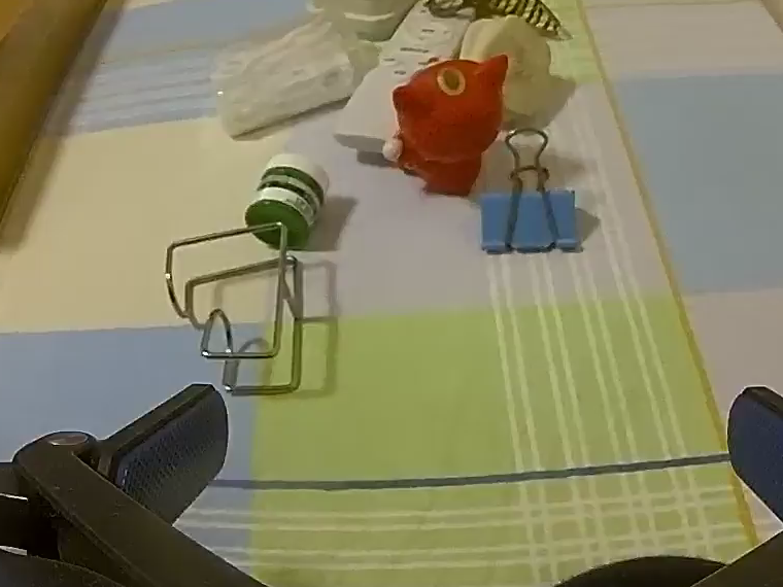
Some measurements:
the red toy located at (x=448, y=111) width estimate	43 mm
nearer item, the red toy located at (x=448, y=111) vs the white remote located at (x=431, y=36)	the red toy
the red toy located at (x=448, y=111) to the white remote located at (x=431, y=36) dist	129 mm
